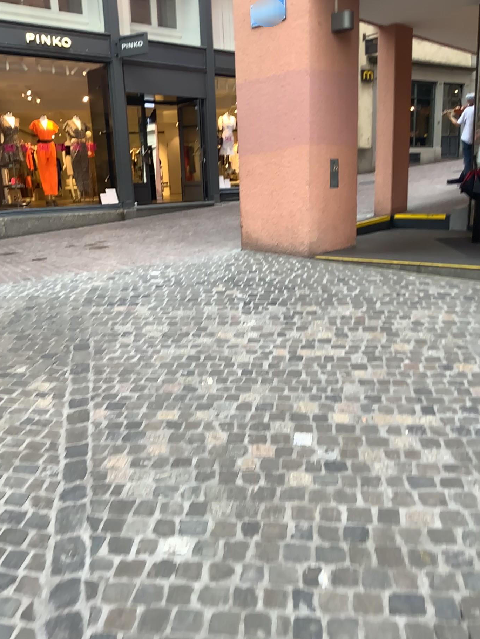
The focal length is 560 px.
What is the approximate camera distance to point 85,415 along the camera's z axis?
291cm

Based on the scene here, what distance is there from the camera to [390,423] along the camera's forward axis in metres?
2.68

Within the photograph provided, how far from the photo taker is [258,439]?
2.62 meters

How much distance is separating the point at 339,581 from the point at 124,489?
38.2 inches

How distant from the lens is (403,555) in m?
1.91

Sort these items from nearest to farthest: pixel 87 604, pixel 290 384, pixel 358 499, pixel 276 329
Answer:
pixel 87 604 < pixel 358 499 < pixel 290 384 < pixel 276 329

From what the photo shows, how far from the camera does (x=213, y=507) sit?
2.20 m

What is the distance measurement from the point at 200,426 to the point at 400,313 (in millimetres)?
1993

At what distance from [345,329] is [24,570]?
2.55 metres

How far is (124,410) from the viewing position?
2952 millimetres

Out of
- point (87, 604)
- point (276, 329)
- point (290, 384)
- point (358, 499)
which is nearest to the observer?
point (87, 604)

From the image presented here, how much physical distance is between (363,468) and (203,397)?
1.01 meters

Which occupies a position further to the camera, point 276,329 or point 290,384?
point 276,329

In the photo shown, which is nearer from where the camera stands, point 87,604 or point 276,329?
point 87,604

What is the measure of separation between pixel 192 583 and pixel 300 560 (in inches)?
14.6

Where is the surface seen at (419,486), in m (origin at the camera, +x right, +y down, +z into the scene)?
(0.71, 0.67, 2.23)

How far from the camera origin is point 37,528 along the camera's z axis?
213 centimetres

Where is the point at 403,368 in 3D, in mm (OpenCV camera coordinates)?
(946, 285, 3239)

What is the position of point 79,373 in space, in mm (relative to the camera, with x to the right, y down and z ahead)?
(-977, 332, 3392)

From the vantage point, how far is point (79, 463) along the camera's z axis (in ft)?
8.29

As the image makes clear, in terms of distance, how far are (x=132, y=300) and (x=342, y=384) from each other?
7.40ft

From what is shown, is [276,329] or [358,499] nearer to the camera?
[358,499]

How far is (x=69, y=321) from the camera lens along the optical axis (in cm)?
429
